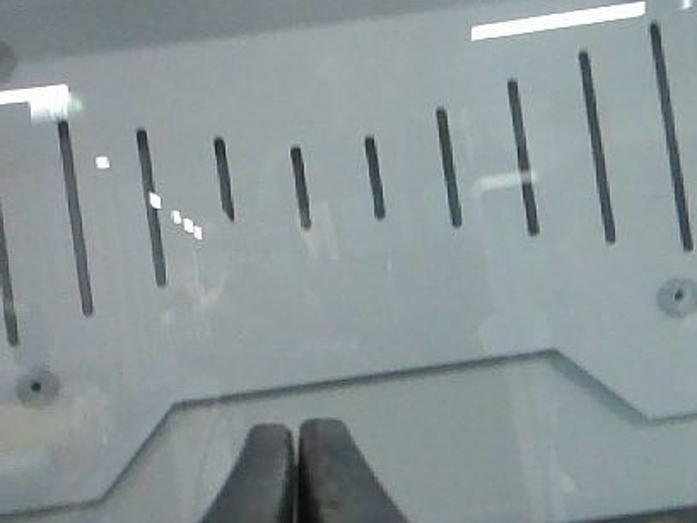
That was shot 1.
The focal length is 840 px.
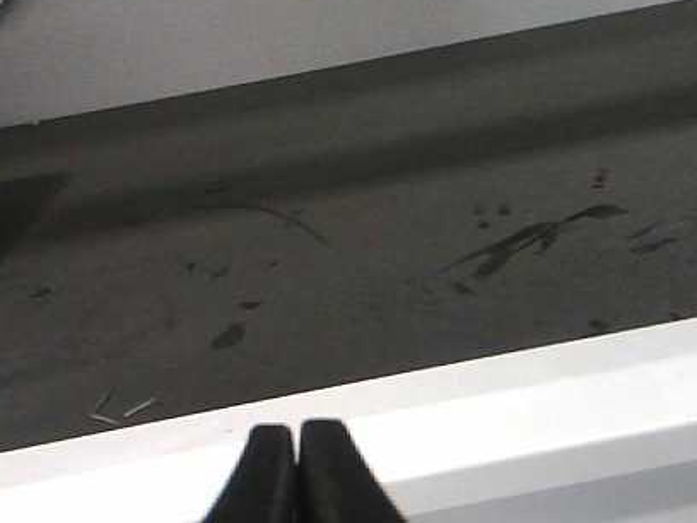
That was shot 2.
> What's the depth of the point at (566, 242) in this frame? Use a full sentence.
Measured from the camera, the point at (566, 242) is 52.2 centimeters away.
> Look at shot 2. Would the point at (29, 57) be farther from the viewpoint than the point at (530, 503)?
yes
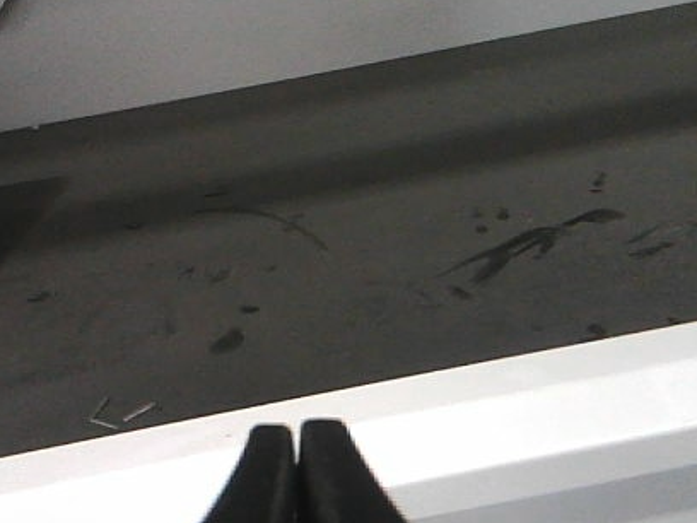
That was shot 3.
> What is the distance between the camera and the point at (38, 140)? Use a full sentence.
The image puts the point at (38, 140) at a depth of 96.3 centimeters.
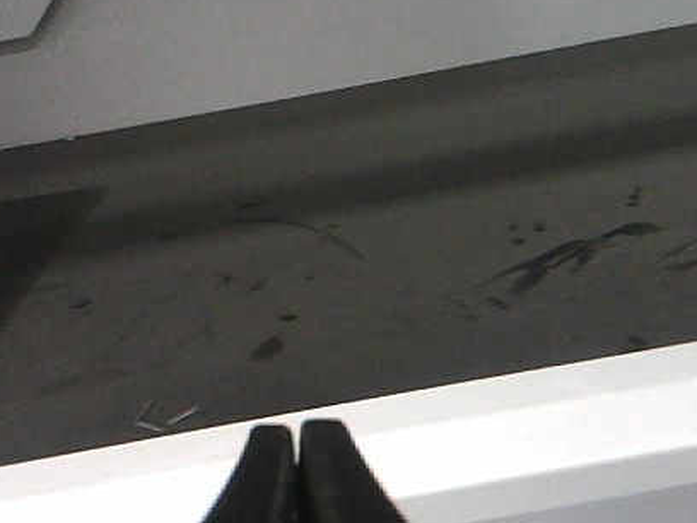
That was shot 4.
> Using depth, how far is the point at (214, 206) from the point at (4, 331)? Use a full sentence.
The estimated distance from the point at (4, 331) to the point at (214, 206) is 22.8 centimeters.
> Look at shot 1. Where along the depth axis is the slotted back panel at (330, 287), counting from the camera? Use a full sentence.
The distance between the camera and the slotted back panel at (330, 287) comes out to 109.6 centimeters.
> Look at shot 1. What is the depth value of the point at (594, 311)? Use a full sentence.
Seen from the camera, the point at (594, 311) lies at a depth of 112.8 centimeters.
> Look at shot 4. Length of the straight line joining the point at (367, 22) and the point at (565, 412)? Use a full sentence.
The distance of the point at (367, 22) from the point at (565, 412) is about 77.8 centimeters.
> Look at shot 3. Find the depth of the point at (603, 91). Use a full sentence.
The camera is separated from the point at (603, 91) by 80.7 centimeters.
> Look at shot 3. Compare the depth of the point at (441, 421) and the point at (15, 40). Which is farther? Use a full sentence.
From the camera's viewpoint, the farther of the point at (441, 421) and the point at (15, 40) is the point at (15, 40).
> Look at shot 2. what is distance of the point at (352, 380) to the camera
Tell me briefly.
The point at (352, 380) sits 41.7 centimeters from the camera.
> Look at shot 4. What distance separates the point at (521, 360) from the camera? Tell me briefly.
The point at (521, 360) is at a depth of 43.7 centimeters.
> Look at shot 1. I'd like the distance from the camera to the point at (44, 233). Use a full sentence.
Measured from the camera, the point at (44, 233) is 106.4 centimeters away.
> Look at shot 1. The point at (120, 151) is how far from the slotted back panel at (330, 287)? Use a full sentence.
The direct distance between the slotted back panel at (330, 287) and the point at (120, 151) works out to 32.8 centimeters.
